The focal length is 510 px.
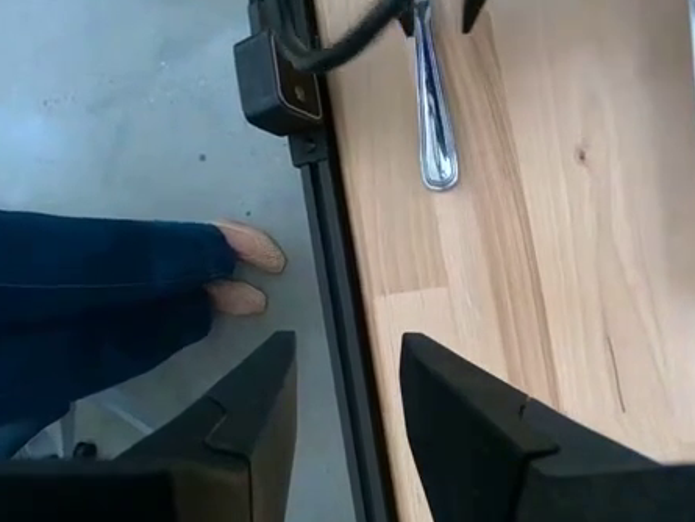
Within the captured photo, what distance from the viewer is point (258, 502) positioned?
5.4 centimetres

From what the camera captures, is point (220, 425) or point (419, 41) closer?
point (220, 425)

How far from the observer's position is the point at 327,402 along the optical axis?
1.190 m

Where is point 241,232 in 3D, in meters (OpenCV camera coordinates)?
(-0.254, -0.068, 1.189)

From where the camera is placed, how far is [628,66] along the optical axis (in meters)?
0.257

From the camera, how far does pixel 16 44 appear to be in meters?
1.611

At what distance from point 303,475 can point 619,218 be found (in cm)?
112.4

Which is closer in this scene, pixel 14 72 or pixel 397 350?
pixel 397 350

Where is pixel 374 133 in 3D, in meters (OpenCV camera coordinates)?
(0.015, -0.076, 0.307)

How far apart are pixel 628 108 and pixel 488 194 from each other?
0.076 m

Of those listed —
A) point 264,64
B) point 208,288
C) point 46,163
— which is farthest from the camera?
point 46,163

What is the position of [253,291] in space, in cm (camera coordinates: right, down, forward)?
(-23.3, 7.5, 123.5)

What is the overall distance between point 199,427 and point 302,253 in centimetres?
115.8

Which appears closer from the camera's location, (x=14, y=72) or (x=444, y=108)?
(x=444, y=108)

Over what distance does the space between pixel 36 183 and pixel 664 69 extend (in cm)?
176.7

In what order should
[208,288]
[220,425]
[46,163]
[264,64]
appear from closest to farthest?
[220,425] → [264,64] → [208,288] → [46,163]

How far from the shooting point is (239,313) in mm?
1230

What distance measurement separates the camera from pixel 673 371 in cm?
25.1

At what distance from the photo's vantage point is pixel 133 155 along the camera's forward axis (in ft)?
4.643

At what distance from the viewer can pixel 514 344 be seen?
27.7 cm

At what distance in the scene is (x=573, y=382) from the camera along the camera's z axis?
0.875 ft

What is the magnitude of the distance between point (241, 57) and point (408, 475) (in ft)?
0.844
